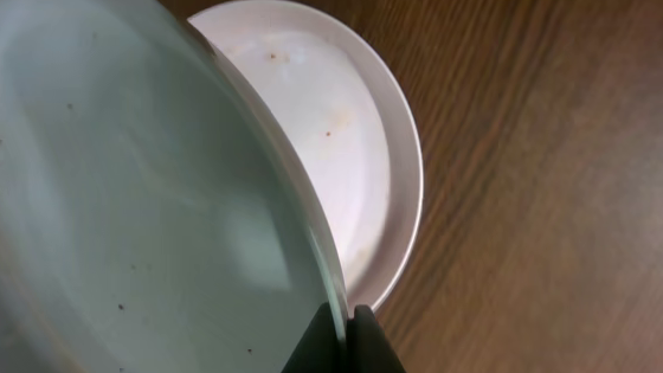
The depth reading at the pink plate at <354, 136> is 19.7 centimetres.
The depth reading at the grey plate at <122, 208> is 13.7 centimetres.
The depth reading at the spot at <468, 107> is 18.4 centimetres.
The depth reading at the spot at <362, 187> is 19.9 centimetres.
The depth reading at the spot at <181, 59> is 11.5 centimetres.
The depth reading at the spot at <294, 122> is 20.8 centimetres.
